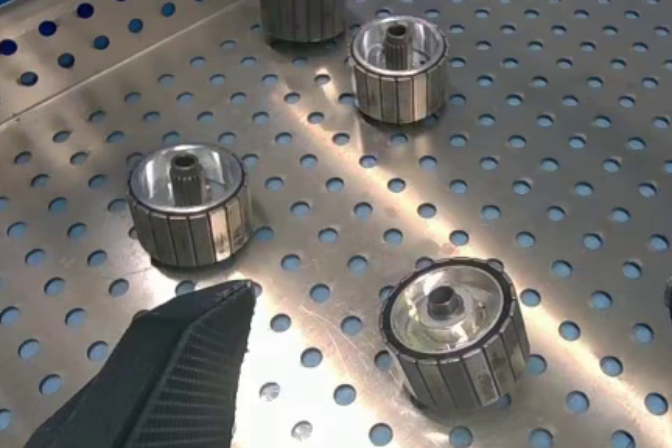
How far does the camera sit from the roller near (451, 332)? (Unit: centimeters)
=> 16.5 cm
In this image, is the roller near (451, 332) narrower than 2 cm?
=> no
